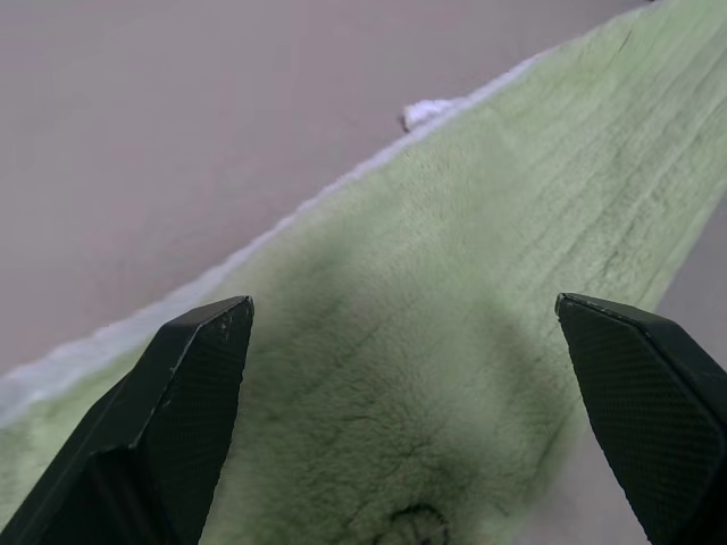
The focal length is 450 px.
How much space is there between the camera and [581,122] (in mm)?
187

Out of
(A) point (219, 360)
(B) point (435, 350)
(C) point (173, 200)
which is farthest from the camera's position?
(C) point (173, 200)

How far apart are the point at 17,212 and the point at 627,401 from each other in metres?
0.179

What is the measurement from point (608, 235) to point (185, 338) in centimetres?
14.1

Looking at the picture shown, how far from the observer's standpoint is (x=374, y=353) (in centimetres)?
11.1

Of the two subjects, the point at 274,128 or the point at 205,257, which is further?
the point at 274,128

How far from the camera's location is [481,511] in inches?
3.93

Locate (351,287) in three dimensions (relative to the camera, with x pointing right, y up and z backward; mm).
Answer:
(-3, -4, -120)

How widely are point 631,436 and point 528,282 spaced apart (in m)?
0.065

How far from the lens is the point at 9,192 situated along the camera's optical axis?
150 mm

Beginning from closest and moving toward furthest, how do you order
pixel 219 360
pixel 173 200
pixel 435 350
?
pixel 219 360, pixel 435 350, pixel 173 200

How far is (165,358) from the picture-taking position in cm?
6.8

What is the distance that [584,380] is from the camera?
9.3cm

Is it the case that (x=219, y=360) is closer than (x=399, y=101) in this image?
Yes

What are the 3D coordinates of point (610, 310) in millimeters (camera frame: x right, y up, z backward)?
(47, -7, -85)

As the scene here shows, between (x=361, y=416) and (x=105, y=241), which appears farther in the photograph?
(x=105, y=241)

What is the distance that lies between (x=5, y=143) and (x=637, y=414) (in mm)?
212

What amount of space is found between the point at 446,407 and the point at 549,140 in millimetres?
112

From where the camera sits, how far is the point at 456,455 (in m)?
0.103

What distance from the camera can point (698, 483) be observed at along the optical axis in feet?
0.197

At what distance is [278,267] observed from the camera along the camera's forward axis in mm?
124

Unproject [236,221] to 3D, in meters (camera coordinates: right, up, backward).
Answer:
(-0.043, 0.018, -0.151)

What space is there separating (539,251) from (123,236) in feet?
0.439
